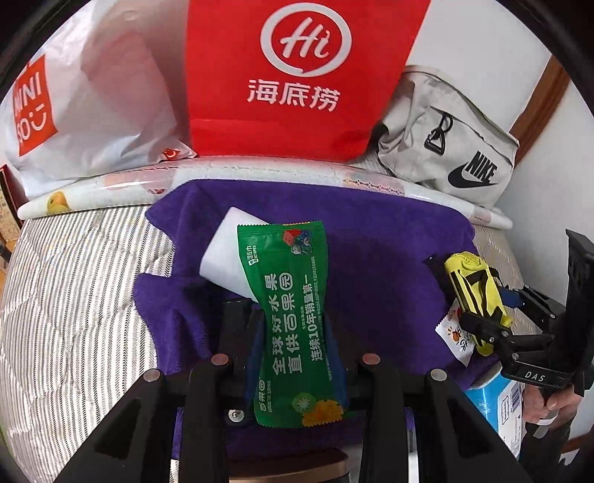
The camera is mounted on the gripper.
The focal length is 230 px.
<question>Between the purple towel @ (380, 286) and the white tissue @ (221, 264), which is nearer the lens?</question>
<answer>the white tissue</answer>
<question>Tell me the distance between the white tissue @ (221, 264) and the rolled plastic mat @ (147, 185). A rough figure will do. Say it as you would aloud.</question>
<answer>twelve centimetres</answer>
